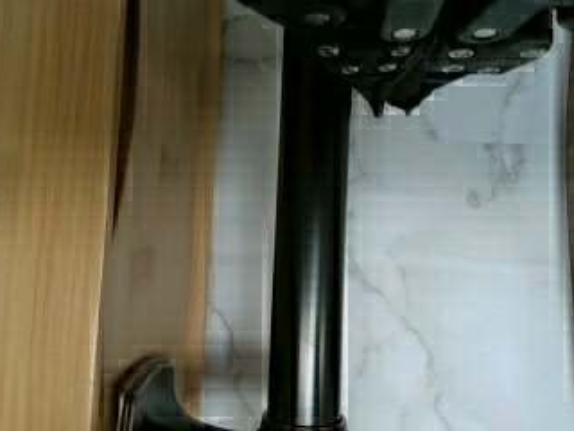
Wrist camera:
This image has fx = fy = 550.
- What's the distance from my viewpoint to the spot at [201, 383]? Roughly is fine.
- 0.24 meters
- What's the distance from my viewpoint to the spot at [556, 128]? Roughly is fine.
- 0.23 meters
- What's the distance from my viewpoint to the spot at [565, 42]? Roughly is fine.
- 0.23 meters
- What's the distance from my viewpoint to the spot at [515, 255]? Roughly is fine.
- 0.23 meters
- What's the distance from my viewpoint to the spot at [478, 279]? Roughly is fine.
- 0.23 meters
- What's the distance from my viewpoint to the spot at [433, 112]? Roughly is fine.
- 0.23 meters
